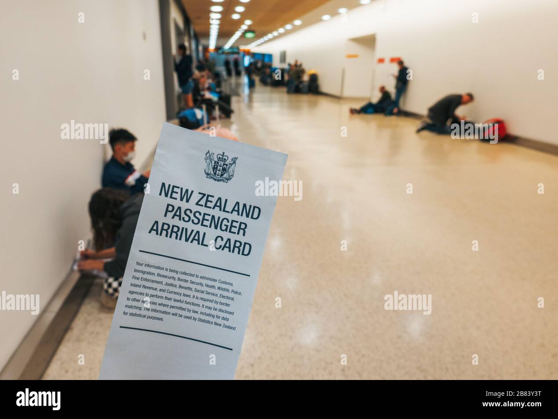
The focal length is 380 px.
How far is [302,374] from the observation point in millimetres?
2041

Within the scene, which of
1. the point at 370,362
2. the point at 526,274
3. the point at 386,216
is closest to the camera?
the point at 370,362

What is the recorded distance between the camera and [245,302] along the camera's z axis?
3.12 ft

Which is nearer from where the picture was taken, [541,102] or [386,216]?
[386,216]

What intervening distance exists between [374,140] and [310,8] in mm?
8108

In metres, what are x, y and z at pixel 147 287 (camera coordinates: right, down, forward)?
(-0.32, 0.19, 0.95)

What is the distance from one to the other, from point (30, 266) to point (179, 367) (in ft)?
4.92

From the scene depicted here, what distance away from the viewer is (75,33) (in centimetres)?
279

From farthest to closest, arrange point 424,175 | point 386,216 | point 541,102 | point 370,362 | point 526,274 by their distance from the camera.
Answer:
point 541,102, point 424,175, point 386,216, point 526,274, point 370,362

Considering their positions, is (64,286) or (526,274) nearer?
(64,286)

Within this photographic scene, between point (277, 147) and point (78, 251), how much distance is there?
16.9 feet

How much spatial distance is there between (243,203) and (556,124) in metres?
8.29

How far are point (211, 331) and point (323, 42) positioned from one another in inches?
866

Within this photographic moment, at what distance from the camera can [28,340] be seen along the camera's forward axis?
199cm

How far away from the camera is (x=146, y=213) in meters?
0.93

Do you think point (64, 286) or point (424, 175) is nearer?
point (64, 286)

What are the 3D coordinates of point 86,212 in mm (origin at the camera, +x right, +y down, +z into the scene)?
(-1518, 22, 3032)

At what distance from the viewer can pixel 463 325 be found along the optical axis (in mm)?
2448

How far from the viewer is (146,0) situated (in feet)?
21.2

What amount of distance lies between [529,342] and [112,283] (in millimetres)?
2586

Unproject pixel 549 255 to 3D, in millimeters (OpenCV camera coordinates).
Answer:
(2338, 396, 3333)

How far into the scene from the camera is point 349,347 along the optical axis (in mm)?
2252

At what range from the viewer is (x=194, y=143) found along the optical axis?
91cm
